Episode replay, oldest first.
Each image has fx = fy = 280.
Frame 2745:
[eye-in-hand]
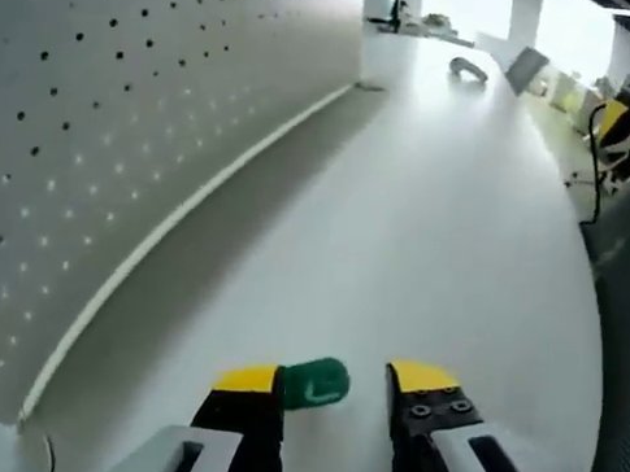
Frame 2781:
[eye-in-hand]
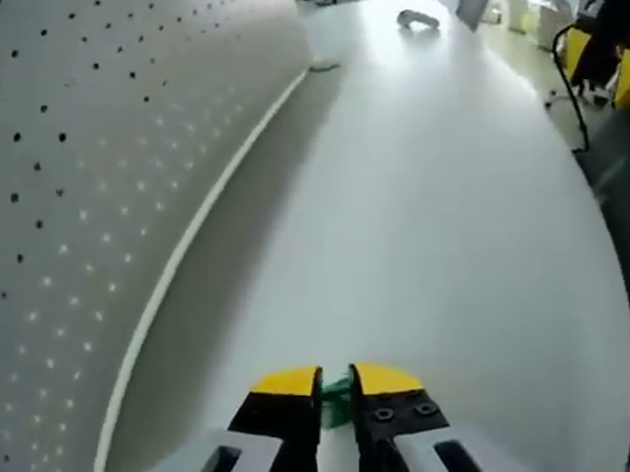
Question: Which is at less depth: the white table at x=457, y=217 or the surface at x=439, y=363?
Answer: surface at x=439, y=363

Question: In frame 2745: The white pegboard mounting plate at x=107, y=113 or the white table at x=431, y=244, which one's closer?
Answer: white pegboard mounting plate

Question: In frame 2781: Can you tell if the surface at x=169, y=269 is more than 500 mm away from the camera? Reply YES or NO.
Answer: NO

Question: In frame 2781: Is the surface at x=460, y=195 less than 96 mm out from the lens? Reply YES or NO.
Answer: NO

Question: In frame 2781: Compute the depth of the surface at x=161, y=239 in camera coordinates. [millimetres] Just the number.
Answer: 215

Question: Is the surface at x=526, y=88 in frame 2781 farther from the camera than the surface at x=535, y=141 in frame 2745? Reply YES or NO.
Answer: NO

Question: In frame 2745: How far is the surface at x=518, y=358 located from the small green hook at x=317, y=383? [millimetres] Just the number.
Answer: 131

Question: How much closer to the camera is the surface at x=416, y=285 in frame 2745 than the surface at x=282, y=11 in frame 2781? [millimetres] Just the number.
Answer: 157

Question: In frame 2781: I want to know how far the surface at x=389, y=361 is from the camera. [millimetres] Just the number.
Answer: 143

